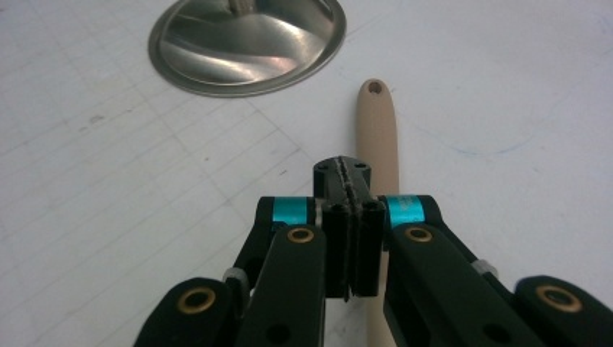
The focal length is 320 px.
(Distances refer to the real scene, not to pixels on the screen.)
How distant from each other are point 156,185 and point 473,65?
8.05 inches

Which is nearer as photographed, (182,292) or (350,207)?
(182,292)

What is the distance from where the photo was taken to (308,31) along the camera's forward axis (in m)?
0.218

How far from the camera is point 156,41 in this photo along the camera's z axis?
0.229m

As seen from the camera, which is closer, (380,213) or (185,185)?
(380,213)

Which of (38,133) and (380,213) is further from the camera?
(38,133)

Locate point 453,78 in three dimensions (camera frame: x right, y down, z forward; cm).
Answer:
(9.2, -5.9, 19.6)

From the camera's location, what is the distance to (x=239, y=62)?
0.205 meters

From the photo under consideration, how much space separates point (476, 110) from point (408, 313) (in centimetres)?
15.6

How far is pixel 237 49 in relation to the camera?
0.211 meters

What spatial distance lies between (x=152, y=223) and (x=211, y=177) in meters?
0.036

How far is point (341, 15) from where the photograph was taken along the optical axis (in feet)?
0.759

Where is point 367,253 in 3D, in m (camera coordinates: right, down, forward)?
(0.015, 0.019, 0.075)

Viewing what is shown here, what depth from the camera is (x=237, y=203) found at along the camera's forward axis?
0.158 m

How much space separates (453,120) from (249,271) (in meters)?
0.153

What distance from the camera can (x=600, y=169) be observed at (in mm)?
156

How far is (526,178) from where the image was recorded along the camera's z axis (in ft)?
0.511
